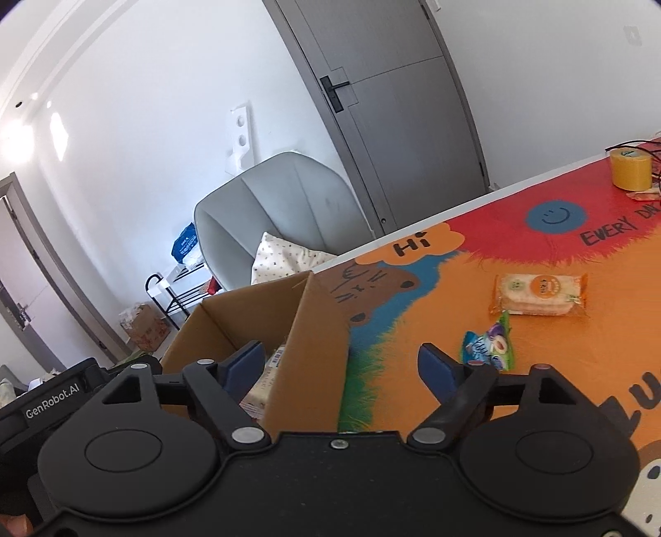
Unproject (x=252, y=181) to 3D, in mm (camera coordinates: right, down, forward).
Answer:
(-261, -273, 872)

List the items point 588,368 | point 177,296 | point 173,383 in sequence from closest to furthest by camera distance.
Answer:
point 173,383 < point 588,368 < point 177,296

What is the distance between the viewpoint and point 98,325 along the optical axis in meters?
2.05

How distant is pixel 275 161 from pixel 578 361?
2.950ft

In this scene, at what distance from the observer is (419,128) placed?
65.14 inches

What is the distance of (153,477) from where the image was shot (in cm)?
3.8

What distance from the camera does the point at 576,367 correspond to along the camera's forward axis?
0.18 m

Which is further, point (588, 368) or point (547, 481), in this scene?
point (588, 368)

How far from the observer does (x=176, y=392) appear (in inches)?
3.15

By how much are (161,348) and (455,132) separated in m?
2.61

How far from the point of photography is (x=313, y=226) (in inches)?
36.01

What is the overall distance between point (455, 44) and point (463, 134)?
0.58m

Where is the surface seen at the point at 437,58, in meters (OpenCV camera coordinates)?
(0.577, -1.256, 1.427)

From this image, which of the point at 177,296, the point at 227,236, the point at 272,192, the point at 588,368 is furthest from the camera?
the point at 177,296

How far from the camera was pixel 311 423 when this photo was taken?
0.19 metres

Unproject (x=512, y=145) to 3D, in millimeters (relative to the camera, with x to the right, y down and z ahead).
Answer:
(884, -649, 1301)

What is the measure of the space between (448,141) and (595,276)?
67.70 inches

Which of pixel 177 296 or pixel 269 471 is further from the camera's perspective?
pixel 177 296

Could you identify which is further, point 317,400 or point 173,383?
point 317,400

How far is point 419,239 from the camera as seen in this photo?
0.44 metres

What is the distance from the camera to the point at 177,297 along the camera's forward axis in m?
2.18

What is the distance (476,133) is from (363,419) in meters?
1.91

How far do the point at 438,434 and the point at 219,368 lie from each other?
2.94 inches
